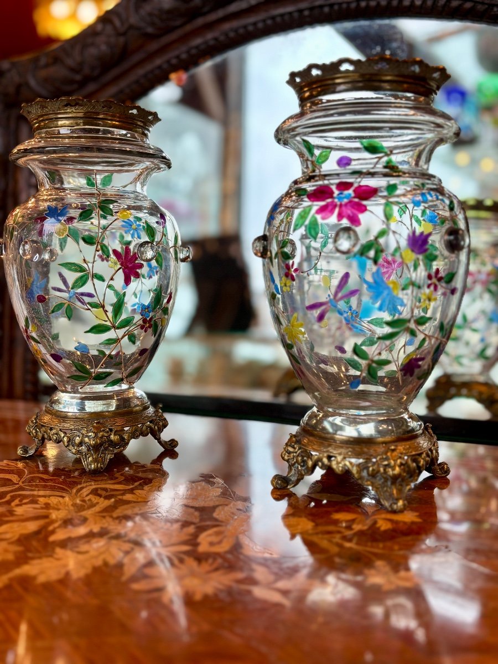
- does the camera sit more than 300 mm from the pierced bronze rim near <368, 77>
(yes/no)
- yes
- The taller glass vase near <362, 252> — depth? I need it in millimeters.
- 671 mm or so.
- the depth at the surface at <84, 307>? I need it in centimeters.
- It's roughly 76.3 cm from the lens.
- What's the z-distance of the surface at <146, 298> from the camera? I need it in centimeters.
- Approximately 77.5 cm.
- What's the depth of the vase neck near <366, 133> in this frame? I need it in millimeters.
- It's about 698 mm away.
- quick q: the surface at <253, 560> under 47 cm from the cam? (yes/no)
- no
